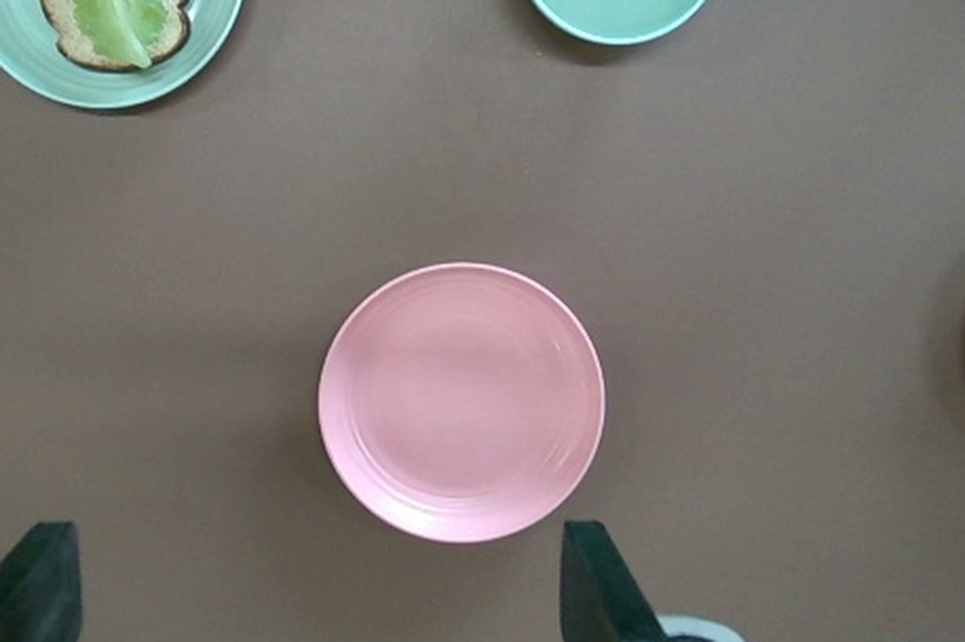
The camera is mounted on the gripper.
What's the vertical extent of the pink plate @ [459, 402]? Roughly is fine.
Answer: 2 cm
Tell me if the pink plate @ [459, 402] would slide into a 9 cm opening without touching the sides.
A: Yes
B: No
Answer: B
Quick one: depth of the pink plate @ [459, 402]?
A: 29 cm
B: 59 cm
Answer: B
